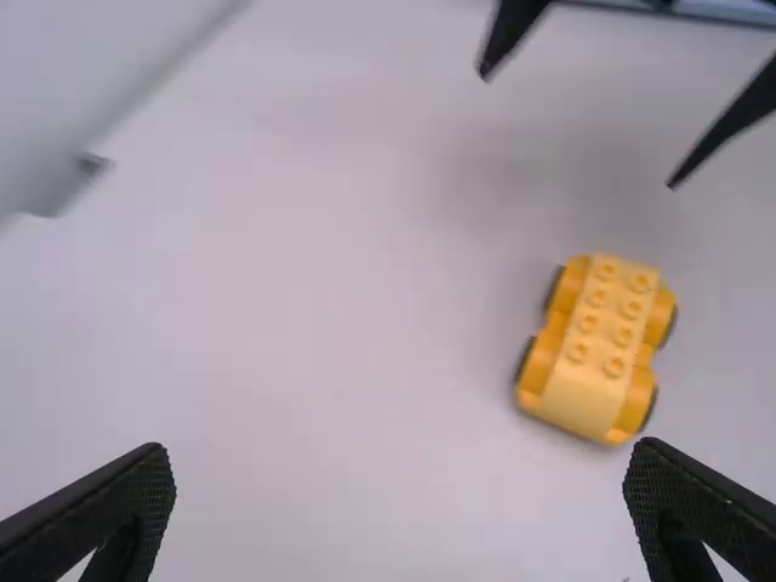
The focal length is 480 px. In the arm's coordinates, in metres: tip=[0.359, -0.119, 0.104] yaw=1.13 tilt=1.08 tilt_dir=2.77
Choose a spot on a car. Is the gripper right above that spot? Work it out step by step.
Car: at (594, 347)
Going straight down, the gripper lands at: (444, 554)
Error right in the image ≈ 0.074 m
Error up in the image ≈ 0.077 m
Image right, in the arm's axes = (cos(yaw), sin(yaw)) = (cos(1.13), sin(1.13)) = (0.427, 0.904)
Image up, in the arm's axes = (-sin(yaw), cos(yaw)) = (-0.904, 0.427)
Move = error right * image right + error up * image up = 0.074 * (0.427, 0.904) + 0.077 * (-0.904, 0.427) = (-0.038, 0.100) m
New position = tip + move = (0.359, -0.119) + (-0.038, 0.100) = (0.321, -0.019) m
Distance to move = sqrt((-0.038)^2 + 0.100^2) = 0.107 m
Lined up (within 0.02 m)? 0.107 >= 0.02, so no
